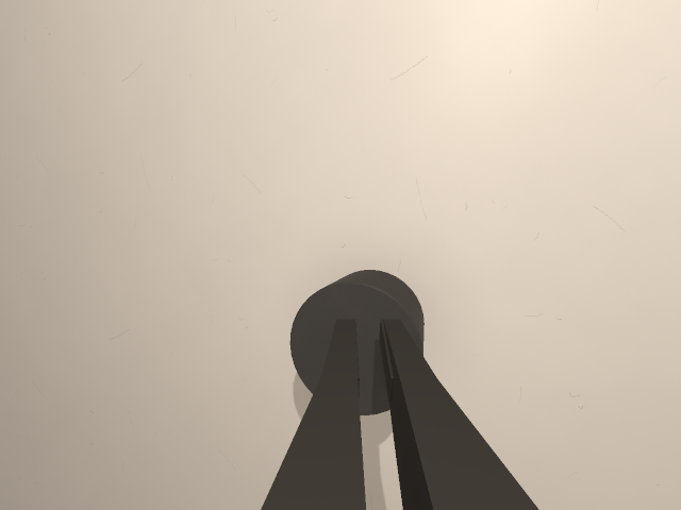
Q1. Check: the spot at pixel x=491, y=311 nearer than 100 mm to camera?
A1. No.

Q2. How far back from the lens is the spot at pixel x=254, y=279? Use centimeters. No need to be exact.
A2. 21

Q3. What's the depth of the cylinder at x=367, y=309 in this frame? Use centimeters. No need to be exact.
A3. 14

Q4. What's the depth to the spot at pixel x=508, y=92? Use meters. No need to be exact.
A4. 0.16

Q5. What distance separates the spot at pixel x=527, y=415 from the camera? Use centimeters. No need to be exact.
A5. 17

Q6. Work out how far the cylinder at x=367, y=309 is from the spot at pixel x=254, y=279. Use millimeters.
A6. 101

